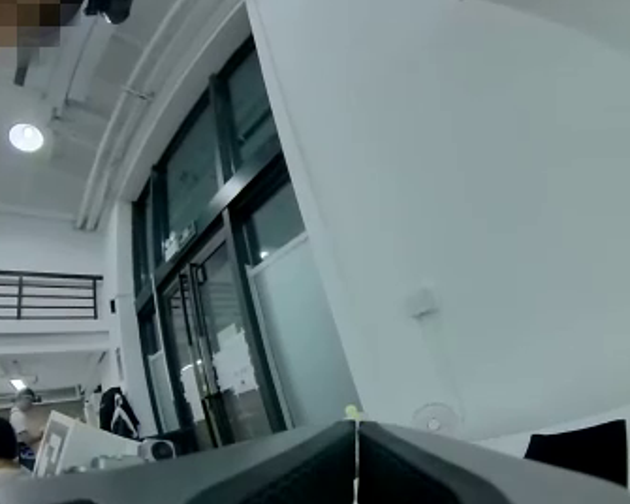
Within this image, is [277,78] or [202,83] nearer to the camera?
[277,78]

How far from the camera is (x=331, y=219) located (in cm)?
128.7

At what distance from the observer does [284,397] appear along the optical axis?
73.03 inches

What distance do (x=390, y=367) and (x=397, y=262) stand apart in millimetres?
406

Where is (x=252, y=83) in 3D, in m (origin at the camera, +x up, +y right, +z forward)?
(1.773, -0.685, 2.848)

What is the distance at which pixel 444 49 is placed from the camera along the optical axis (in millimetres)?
1003

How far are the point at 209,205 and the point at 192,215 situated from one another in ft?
2.286

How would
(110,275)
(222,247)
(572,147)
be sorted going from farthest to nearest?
(110,275) → (222,247) → (572,147)

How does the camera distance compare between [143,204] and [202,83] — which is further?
[143,204]

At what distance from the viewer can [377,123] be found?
3.898 ft

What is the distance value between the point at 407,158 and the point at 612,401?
43.17 inches

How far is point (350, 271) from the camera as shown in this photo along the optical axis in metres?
1.180

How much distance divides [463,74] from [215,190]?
2463 mm

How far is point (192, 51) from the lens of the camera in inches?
124.39

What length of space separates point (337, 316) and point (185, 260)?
92.43 inches

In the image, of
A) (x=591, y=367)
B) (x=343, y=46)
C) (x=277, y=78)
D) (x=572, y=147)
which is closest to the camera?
(x=591, y=367)

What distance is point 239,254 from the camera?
2270 millimetres

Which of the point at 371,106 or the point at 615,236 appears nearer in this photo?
the point at 615,236

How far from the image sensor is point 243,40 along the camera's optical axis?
120.97 inches

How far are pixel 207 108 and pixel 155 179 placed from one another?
1460mm

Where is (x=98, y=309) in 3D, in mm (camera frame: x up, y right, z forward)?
(-938, -4015, 4659)

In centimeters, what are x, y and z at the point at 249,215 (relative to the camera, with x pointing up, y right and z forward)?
(31.5, -56.1, 244.6)

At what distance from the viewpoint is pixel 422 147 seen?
1028 millimetres
